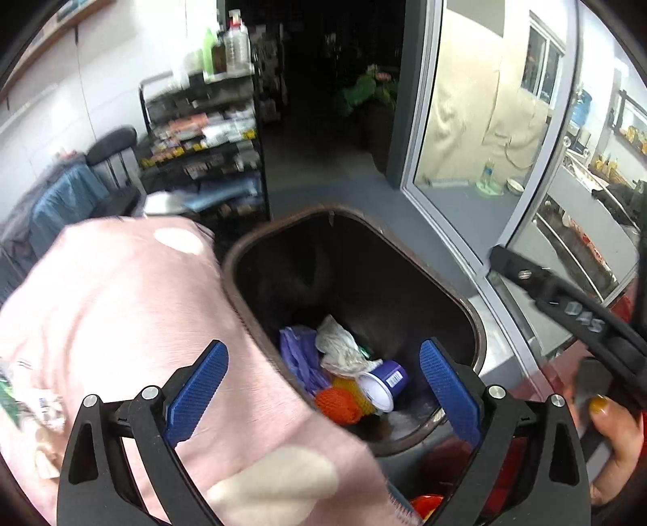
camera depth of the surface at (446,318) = 28 cm
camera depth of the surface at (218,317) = 21 cm
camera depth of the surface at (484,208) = 141 cm
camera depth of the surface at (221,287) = 26 cm
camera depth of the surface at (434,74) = 92 cm
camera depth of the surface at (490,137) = 133 cm
